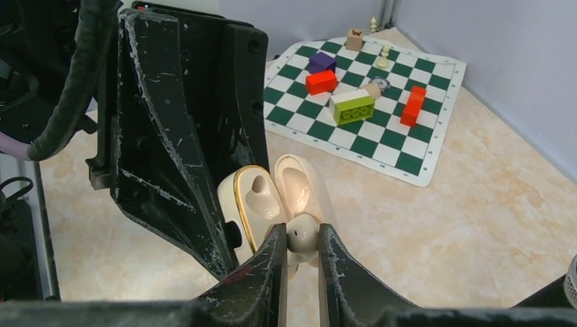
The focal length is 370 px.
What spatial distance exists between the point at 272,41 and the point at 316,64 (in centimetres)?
14.5

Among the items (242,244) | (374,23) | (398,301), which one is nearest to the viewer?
(398,301)

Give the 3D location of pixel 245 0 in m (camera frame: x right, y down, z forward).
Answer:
(-0.076, -0.293, 0.678)

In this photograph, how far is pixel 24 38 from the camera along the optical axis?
0.22 metres

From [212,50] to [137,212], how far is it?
0.09 m

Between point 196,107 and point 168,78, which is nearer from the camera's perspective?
point 168,78

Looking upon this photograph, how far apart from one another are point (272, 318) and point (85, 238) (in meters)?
0.48

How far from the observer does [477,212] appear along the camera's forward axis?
1.643 feet

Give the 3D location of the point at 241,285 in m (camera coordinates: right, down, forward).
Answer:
(-0.011, 0.028, 0.085)

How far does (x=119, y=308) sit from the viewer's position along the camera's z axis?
0.03 meters

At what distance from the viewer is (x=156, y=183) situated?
7.51 inches

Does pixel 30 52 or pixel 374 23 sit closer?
pixel 30 52

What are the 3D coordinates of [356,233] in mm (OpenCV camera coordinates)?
(91, 93, 479)

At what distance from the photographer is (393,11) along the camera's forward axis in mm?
821

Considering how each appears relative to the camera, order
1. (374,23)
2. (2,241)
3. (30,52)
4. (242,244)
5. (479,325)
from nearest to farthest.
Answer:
(479,325)
(242,244)
(30,52)
(2,241)
(374,23)

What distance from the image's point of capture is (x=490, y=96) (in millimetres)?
660

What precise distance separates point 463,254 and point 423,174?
0.14m

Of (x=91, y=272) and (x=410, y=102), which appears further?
(x=410, y=102)

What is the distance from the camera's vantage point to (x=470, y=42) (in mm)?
670

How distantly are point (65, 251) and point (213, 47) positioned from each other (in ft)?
1.30

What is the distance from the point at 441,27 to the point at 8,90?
0.72 meters

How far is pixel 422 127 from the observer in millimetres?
604

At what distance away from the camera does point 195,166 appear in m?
0.17
